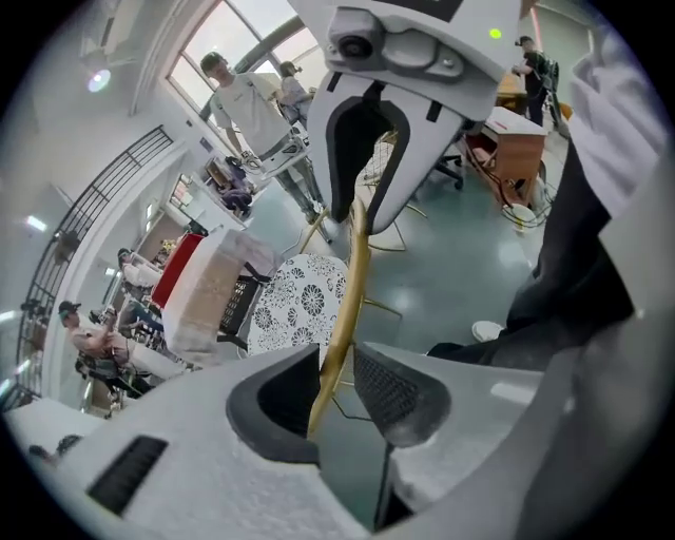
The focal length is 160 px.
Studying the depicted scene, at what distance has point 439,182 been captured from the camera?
1.07 m

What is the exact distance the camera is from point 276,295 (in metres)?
0.54

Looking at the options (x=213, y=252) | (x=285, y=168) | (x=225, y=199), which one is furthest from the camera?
(x=225, y=199)

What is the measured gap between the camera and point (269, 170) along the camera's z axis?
91.9 centimetres

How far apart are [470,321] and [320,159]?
85.7 centimetres

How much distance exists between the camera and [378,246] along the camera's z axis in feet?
3.42

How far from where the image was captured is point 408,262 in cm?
88.4

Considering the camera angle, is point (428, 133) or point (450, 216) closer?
point (428, 133)

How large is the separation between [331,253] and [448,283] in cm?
82.3

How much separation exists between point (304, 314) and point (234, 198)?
10.778 ft

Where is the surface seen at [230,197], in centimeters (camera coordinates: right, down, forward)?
(-207.6, -135.0, 260.4)

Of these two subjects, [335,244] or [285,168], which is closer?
[285,168]

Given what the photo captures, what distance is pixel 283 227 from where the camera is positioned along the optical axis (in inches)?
72.74

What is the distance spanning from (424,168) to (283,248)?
1.64 m

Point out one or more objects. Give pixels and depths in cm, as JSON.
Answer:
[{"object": "desk", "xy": [207, 295], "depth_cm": 56.5}, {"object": "seat", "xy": [300, 306], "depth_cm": 47.8}]

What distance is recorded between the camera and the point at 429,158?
7.4 cm

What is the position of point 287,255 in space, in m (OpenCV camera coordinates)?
(-0.484, -0.111, 1.494)

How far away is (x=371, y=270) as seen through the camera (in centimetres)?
97.0
